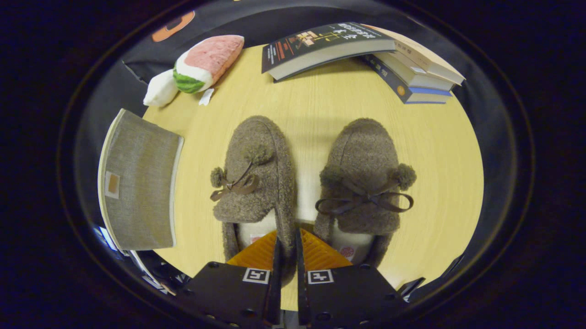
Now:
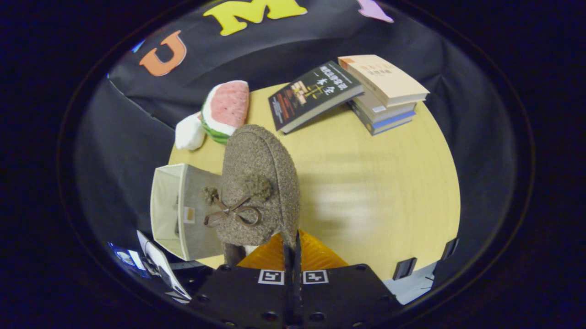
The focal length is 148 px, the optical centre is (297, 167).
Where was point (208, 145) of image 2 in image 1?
[178, 100]
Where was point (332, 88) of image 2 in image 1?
[354, 36]
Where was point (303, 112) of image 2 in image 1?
[308, 51]
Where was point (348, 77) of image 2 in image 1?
[375, 32]
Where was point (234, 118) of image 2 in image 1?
[211, 62]
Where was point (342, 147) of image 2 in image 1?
[362, 109]
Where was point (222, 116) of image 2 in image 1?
[196, 59]
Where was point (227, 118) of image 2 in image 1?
[201, 61]
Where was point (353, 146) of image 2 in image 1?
[378, 110]
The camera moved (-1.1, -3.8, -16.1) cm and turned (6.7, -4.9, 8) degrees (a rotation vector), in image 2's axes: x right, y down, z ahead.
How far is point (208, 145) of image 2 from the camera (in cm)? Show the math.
Same point in image 1: (178, 100)
Lens distortion: too large to triangulate
Estimated depth ≈ 48.9 cm
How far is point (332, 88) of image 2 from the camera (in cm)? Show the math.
Same point in image 1: (354, 36)
Lens distortion: too large to triangulate
Estimated depth ≈ 31.4 cm
